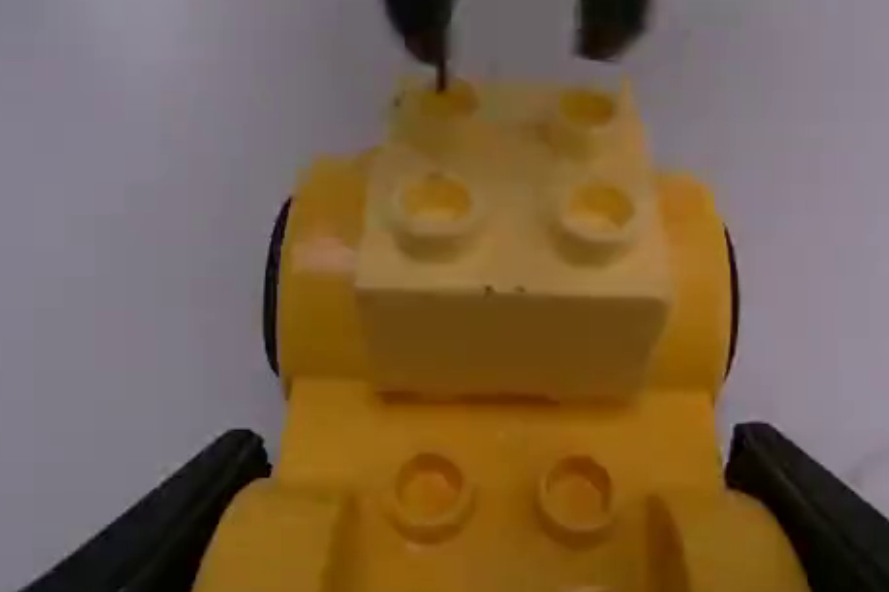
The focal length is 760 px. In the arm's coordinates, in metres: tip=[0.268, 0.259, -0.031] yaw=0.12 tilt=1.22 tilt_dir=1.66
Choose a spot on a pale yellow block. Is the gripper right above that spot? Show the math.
Pale yellow block: at (514, 337)
Where the gripper would land: (505, 470)
Offset right in the image ≈ 0.000 m
Offset up in the image ≈ 0.005 m
Image right, in the arm's axes = (cos(yaw), sin(yaw)) = (cos(0.12), sin(0.12)) = (0.993, 0.120)
Image up, in the arm's axes = (-sin(yaw), cos(yaw)) = (-0.120, 0.993)
Move = offset right * image right + offset up * image up = 0.000 * (0.993, 0.120) + 0.005 * (-0.120, 0.993) = (-0.001, 0.005) m
Goal = tip + move = (0.268, 0.259) + (-0.001, 0.005) = (0.267, 0.264) m
Length of the move = sqrt((-0.001)^2 + 0.005^2) = 0.005 m
Lined up (within 0.02 m)? 0.005 < 0.02, so yes
